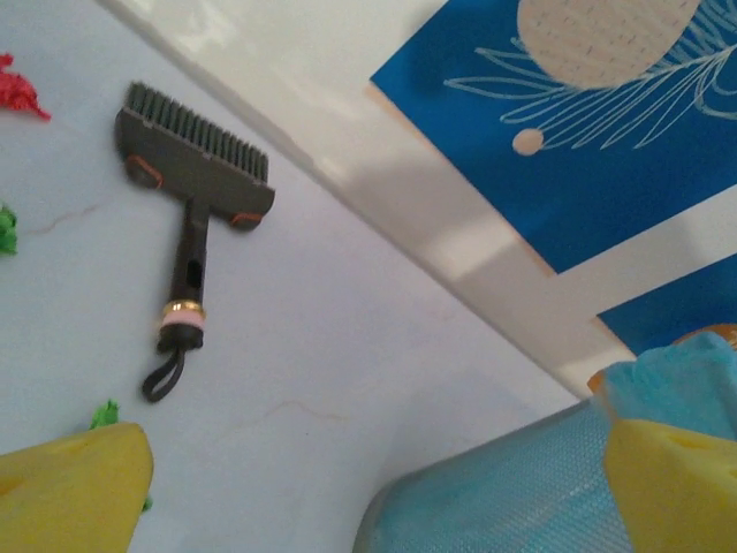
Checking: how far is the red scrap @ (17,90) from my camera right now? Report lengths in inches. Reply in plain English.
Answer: In this image, the depth of the red scrap @ (17,90) is roughly 12 in.
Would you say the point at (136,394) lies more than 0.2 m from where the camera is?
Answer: yes
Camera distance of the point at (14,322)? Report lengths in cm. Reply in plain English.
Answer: The point at (14,322) has a depth from the camera of 26 cm.
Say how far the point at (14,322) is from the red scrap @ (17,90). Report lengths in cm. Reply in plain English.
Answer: Measured in 3D, the distance from the point at (14,322) to the red scrap @ (17,90) is 17 cm.
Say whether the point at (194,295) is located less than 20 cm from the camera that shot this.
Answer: no
